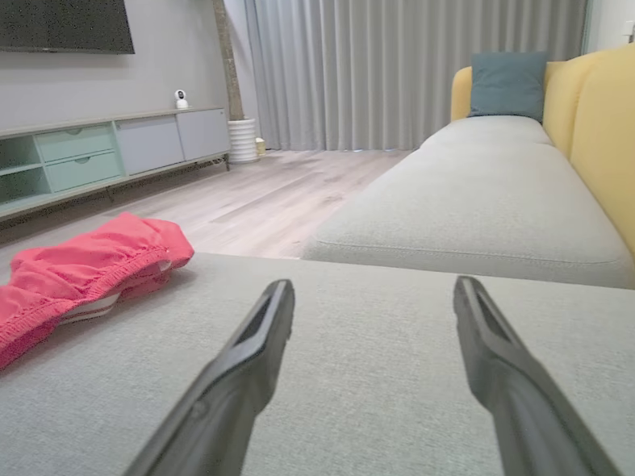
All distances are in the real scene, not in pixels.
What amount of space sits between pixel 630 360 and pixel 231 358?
312 millimetres

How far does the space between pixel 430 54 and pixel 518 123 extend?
1754 millimetres

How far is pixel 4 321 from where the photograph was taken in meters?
0.38

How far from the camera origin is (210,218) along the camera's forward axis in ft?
7.03

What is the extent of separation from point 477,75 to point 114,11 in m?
2.36

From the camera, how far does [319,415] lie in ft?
0.85

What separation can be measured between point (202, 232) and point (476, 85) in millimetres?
1952

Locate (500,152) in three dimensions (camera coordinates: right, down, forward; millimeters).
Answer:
(572, -271, 1197)

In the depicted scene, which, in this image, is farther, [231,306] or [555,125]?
[555,125]

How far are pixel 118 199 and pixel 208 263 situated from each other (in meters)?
2.43

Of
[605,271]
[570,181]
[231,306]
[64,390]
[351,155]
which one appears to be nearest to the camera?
[64,390]

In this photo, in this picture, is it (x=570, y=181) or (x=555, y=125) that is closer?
(x=570, y=181)

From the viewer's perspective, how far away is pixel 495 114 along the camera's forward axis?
2.48 metres

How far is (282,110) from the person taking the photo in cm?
423.5

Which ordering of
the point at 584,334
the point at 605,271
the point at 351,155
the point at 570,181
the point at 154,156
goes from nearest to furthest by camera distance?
1. the point at 584,334
2. the point at 605,271
3. the point at 570,181
4. the point at 154,156
5. the point at 351,155

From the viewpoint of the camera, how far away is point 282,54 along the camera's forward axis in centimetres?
404.6

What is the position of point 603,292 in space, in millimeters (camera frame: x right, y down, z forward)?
(297, 56, 376)

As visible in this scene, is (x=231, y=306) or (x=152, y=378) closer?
(x=152, y=378)

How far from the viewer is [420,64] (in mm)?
3537

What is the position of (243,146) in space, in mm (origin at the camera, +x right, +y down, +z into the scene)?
(-636, -796, 3629)

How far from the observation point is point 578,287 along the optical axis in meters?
0.40

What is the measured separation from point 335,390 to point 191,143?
9.765 ft

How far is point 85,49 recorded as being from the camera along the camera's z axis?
256.6 centimetres
